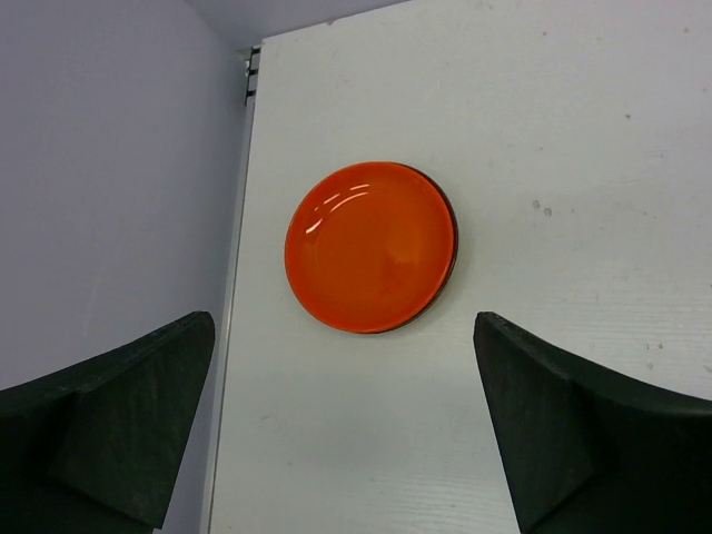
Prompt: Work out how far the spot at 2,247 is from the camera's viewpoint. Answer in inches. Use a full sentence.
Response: The estimated depth of the spot at 2,247 from the camera is 11.8 inches.

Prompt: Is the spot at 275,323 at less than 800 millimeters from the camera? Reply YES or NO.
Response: YES.

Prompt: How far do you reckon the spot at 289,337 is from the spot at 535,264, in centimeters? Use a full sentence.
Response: The distance of the spot at 289,337 from the spot at 535,264 is about 23.0 centimeters.

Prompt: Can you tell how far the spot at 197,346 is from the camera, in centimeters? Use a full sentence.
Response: The spot at 197,346 appears at a camera distance of 13.6 centimeters.

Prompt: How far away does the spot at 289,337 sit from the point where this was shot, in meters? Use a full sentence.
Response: Relative to the camera, the spot at 289,337 sits at a depth of 0.418 meters.

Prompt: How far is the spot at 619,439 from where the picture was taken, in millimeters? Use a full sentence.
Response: The spot at 619,439 appears at a camera distance of 67 millimeters.

